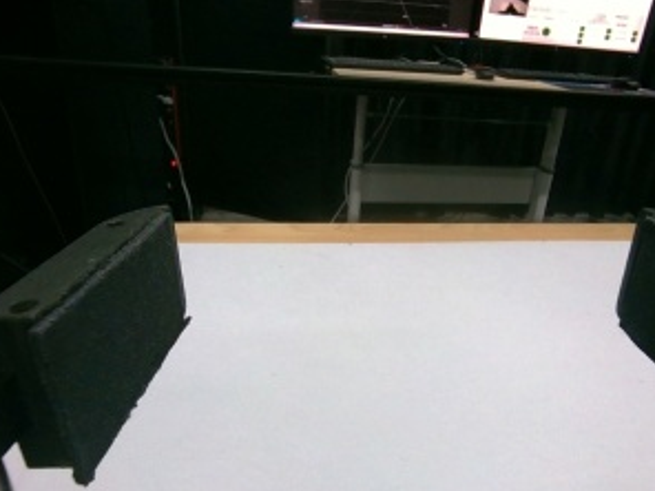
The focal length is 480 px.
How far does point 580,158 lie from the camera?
2.23 meters

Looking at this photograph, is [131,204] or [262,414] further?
[131,204]

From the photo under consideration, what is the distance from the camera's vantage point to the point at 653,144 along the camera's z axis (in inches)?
85.92

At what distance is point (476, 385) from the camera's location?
276 mm

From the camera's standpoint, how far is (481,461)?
22.4 cm

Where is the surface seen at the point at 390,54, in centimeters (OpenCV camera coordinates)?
(22.6, -68.1, 169.6)

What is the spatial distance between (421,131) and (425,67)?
0.65 metres

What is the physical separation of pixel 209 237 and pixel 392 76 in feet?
3.60

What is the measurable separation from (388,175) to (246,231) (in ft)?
5.12

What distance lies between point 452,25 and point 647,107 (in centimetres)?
78.9

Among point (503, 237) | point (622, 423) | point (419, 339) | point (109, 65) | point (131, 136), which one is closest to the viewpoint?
point (622, 423)

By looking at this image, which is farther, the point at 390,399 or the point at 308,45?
the point at 308,45

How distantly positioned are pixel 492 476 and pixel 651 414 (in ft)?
0.37

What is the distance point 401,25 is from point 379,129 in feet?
1.88

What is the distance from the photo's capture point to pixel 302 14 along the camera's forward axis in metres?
1.56

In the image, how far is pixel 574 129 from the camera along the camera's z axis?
7.155 feet

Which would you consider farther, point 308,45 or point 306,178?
point 306,178

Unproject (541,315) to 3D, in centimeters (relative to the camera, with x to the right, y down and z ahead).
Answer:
(16.2, 5.3, 35.1)

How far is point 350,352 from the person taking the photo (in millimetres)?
301

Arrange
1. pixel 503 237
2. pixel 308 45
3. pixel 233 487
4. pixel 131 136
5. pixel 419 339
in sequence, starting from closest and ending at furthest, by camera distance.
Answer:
pixel 233 487, pixel 419 339, pixel 503 237, pixel 131 136, pixel 308 45

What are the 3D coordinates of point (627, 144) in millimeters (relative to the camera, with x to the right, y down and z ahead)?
(1440, -485, 2194)

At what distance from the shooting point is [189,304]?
1.144 ft

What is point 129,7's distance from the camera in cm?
131.8
